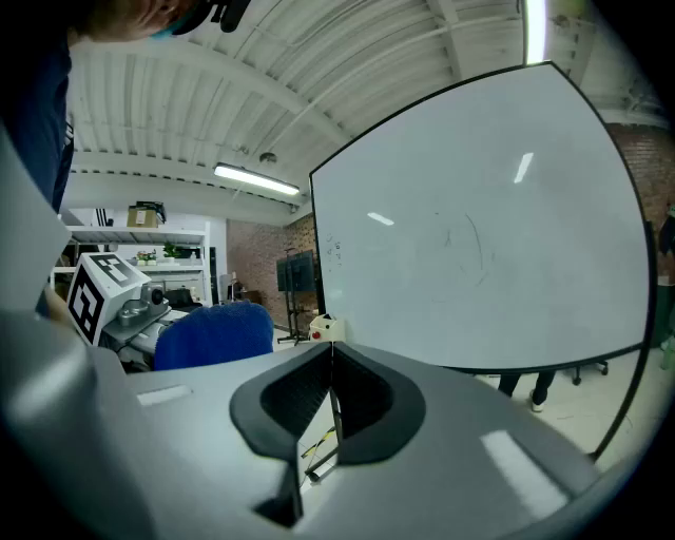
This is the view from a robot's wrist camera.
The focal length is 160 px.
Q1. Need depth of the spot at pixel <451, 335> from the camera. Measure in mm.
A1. About 359 mm from the camera.

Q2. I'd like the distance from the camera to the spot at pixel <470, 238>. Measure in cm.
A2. I'd say 32.3 cm.

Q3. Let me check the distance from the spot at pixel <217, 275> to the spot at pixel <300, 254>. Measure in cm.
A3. ~436.4 cm

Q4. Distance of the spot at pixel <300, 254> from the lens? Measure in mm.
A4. Roughly 2694 mm from the viewpoint.

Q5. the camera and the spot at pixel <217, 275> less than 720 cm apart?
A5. yes

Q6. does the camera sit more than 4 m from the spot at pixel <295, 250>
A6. no

